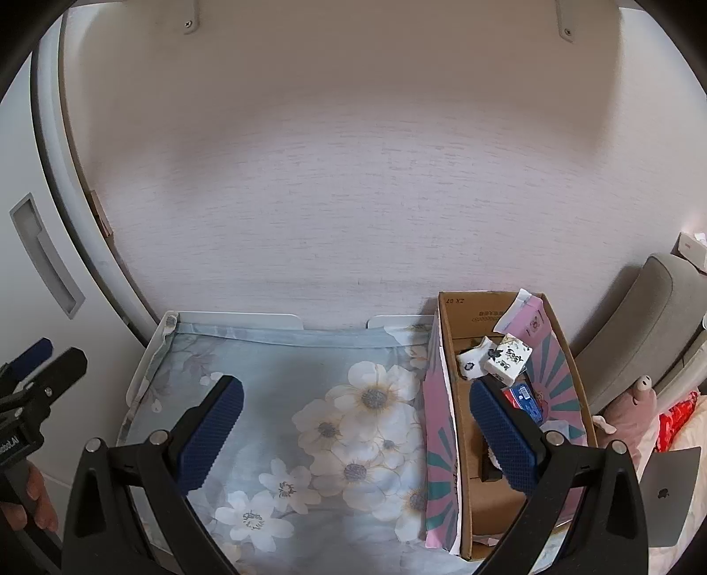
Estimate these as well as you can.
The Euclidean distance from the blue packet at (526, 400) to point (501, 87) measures 364 mm.
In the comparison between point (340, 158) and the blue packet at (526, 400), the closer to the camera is point (340, 158).
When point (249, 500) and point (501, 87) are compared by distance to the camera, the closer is point (501, 87).
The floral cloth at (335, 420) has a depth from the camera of 329 mm.
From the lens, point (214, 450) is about 74 mm away.
